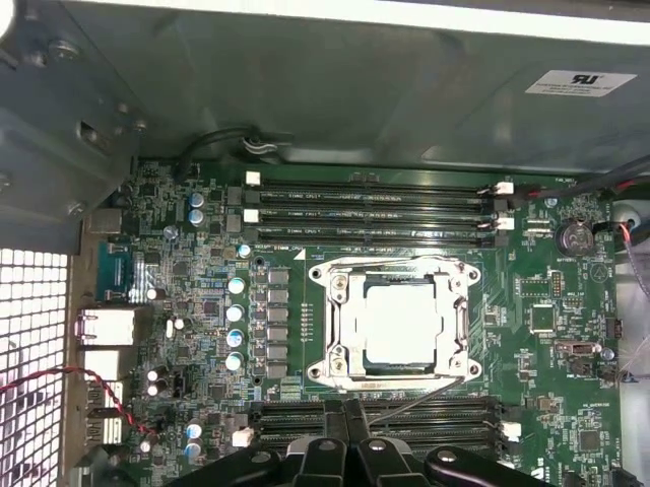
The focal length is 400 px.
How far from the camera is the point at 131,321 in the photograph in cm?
19.0

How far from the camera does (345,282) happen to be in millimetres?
226

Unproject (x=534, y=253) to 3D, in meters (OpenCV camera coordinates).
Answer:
(0.129, 0.003, 0.246)

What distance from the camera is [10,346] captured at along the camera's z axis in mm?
146

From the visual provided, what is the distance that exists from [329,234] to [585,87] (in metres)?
0.137

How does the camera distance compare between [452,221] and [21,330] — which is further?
[452,221]

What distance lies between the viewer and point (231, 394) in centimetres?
22.1

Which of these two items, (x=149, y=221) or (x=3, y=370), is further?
(x=149, y=221)

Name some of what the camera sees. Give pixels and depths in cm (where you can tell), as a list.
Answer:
- case wall (335, 91): 15.2 cm
- thin wire lever (427, 397)
- cpu cover (340, 327): 22.5 cm

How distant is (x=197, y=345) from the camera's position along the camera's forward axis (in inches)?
8.68

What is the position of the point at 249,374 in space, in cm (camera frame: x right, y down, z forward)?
(-4.2, 7.0, 22.2)

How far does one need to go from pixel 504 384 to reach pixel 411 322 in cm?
7.1

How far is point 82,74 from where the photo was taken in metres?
0.127

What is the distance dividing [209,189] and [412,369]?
155 millimetres

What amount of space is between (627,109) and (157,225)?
22.6 centimetres

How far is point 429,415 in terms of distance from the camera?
0.229 meters

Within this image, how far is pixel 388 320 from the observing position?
0.225 metres
